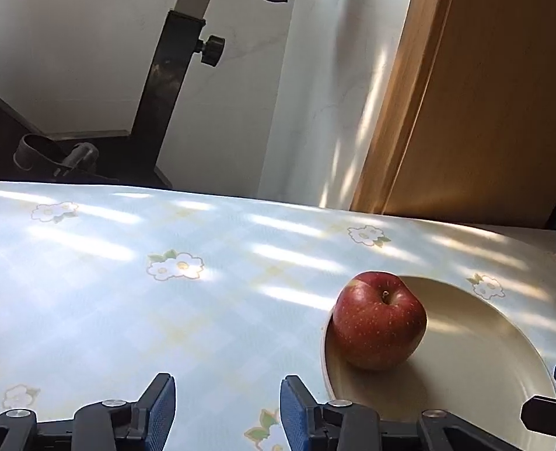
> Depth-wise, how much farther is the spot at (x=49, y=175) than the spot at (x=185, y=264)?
Depth difference is 7.1 in.
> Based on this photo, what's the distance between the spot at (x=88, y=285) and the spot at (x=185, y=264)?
I'd say 3.2 in.
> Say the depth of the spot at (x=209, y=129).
I'd say 41.6 in.
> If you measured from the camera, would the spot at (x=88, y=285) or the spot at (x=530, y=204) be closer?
Closer: the spot at (x=88, y=285)
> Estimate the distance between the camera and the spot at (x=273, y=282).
Somewhere near 13.8 in.
